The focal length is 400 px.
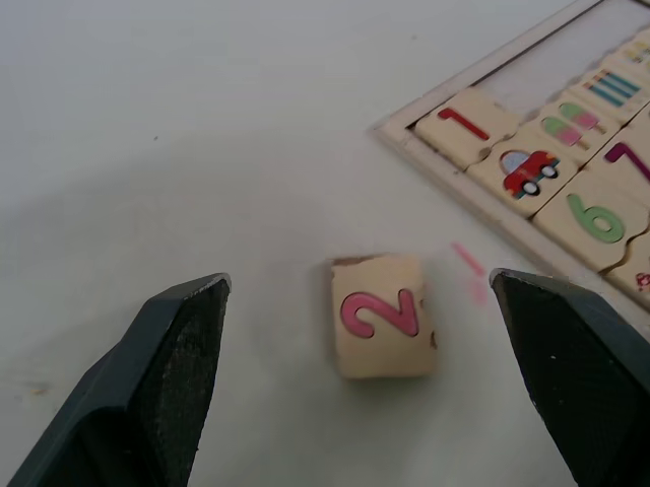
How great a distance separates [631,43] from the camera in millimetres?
193

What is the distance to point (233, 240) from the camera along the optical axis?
0.412 feet

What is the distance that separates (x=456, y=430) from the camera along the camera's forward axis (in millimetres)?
102

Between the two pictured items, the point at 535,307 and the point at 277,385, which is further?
the point at 277,385

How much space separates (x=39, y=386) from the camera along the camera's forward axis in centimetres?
10.0

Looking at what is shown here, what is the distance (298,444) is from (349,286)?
0.044 m

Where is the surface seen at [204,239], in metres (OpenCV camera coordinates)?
(-0.038, -0.001, 0.125)

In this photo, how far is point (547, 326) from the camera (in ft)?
0.254

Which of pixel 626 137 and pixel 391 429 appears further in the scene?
pixel 626 137

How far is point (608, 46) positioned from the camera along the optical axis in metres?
0.195

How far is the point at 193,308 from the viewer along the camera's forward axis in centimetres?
7.7

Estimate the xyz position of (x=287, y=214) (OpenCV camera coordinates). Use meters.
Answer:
(-0.012, -0.009, 0.133)

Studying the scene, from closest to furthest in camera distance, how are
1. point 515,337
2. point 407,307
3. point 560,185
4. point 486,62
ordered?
1. point 515,337
2. point 407,307
3. point 560,185
4. point 486,62

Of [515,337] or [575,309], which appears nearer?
[575,309]

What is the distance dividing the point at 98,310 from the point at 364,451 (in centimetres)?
8.1

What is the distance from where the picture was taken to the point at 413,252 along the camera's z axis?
0.129 metres

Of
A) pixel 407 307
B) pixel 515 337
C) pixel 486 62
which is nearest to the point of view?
pixel 515 337

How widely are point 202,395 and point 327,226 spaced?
0.068 m

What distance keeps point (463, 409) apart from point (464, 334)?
21 millimetres

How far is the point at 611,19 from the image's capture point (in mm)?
210

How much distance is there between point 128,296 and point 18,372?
3.1 cm

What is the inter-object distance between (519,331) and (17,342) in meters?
0.126

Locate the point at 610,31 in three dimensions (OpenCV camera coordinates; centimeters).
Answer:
(14.7, -10.9, 20.3)
